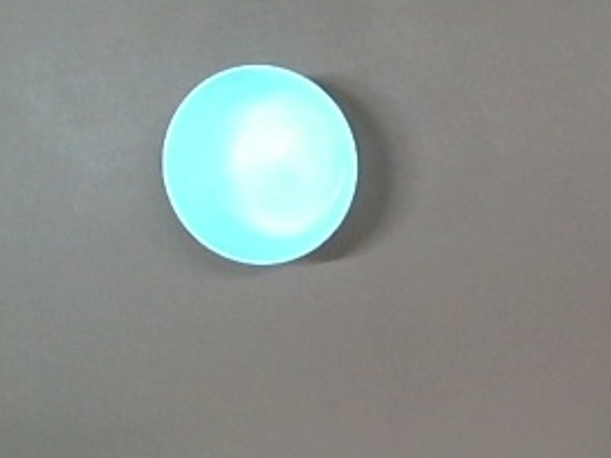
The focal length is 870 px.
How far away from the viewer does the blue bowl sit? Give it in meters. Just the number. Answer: 0.578
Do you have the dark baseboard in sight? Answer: No
